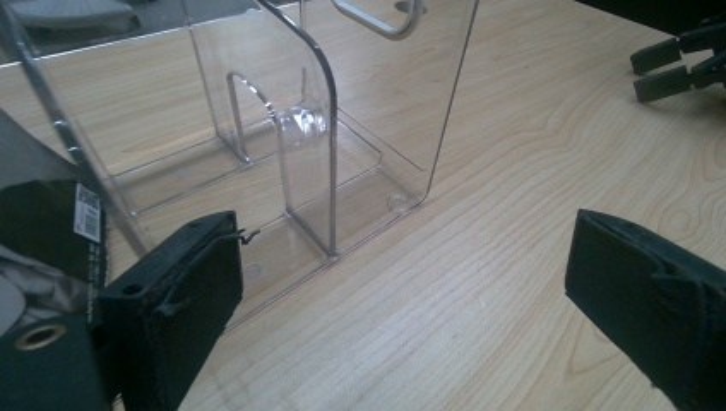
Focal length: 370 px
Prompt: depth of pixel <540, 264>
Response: 22.7 cm or so.

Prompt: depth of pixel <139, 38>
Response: 39.0 cm or so.

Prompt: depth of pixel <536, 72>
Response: 39.4 cm or so.

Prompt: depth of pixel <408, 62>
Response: 22.2 cm or so.

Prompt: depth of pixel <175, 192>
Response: 24.6 cm or so.

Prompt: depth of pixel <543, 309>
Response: 20.7 cm or so.

